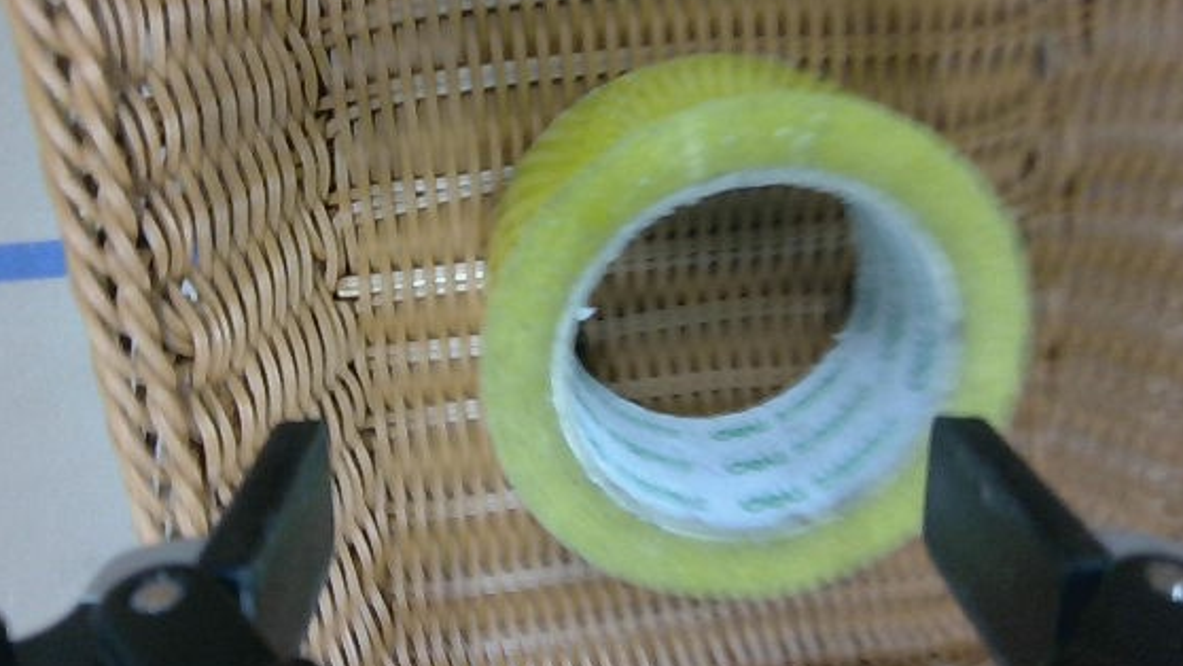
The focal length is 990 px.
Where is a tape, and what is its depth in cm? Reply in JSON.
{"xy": [789, 491], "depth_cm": 22.2}
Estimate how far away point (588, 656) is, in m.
0.272
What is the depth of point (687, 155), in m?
0.180
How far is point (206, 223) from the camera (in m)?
0.202
